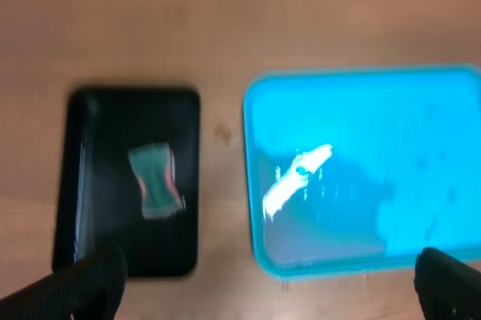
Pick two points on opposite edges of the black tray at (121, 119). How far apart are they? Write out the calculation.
Physical size ≈ 18.2 cm
Opposite edges: (61, 180), (197, 182)
Apparent size = √((197 − 61)² + (182 − 180)²) = 136 px
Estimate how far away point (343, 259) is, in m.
0.449
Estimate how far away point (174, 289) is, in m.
0.426
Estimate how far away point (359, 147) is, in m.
0.476
